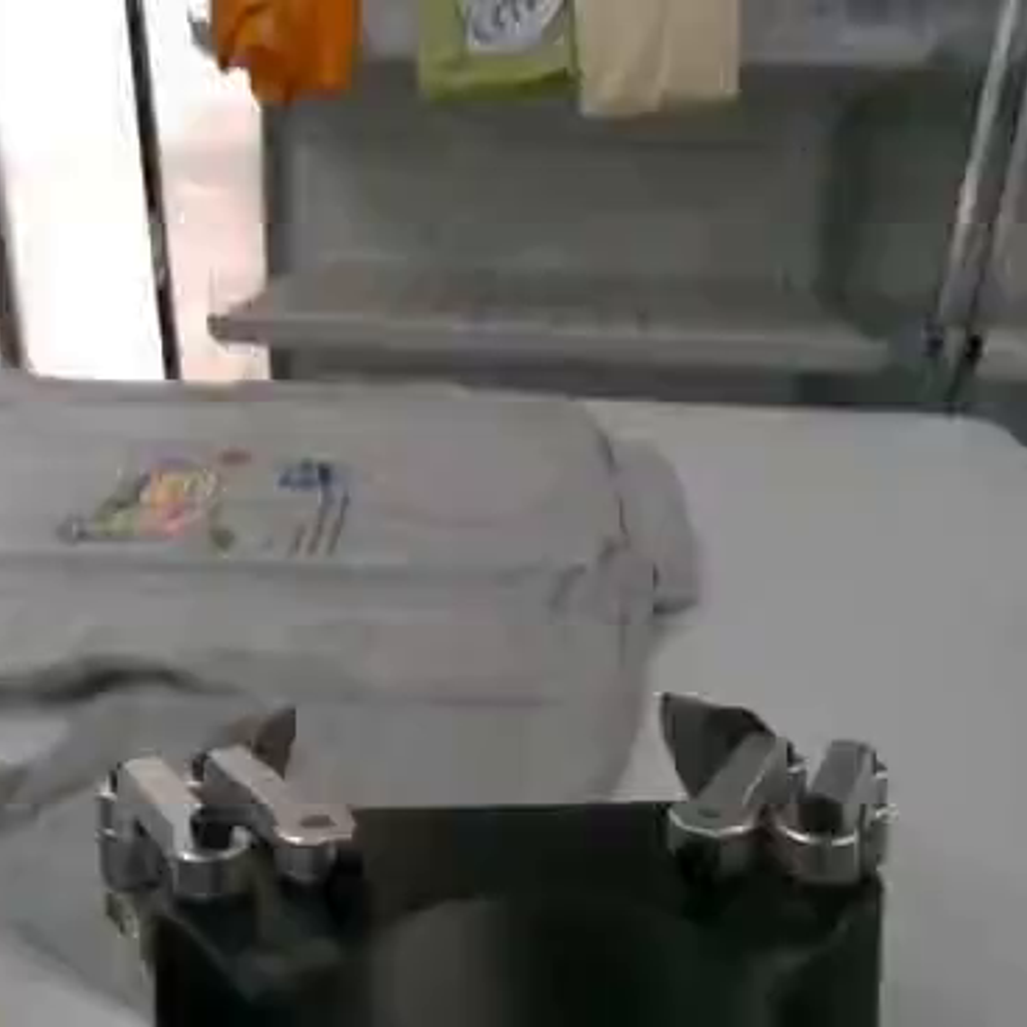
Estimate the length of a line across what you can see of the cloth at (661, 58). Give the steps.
Real size ≈ 18.5 cm
Endpoints: (579, 58), (738, 58)
Size in the image = 738 − 579 = 159 px
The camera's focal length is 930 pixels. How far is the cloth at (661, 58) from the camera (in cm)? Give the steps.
Distance = focal length × real size ÷ size in the image = 930 × 18.5 ÷ 159 = 108.2 cm
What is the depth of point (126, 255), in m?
1.862
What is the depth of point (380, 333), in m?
1.248
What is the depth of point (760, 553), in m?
0.479
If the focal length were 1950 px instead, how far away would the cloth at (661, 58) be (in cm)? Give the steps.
Distance = focal length × real size ÷ size in the image = 1950 × 18.5 ÷ 159 = 226.9 cm
